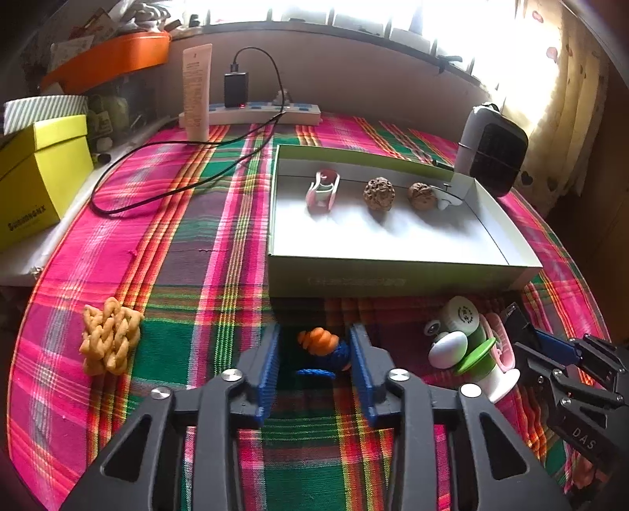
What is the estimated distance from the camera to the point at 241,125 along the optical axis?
1.138 feet

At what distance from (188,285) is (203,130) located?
25.2 centimetres

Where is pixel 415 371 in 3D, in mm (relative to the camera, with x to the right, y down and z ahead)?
(59, 60, 122)

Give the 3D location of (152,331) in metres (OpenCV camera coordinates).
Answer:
(-0.095, 0.038, 0.115)

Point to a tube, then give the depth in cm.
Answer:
(197, 90), 22.5 cm

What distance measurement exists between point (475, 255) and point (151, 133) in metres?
0.540

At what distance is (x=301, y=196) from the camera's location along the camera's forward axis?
210 mm

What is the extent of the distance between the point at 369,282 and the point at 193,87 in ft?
1.046

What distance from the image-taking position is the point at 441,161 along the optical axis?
365 mm

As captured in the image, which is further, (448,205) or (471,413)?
(448,205)

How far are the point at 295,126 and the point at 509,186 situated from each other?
1.204 feet

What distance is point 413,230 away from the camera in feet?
0.665

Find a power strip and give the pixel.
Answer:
[259, 112]

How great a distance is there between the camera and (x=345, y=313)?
141 millimetres

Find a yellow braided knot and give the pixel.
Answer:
(110, 340)

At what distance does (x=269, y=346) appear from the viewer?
98 millimetres

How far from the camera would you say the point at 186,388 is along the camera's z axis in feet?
0.329

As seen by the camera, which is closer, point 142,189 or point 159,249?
point 159,249

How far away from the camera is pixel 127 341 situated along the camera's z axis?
0.324 ft

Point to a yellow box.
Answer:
(39, 172)
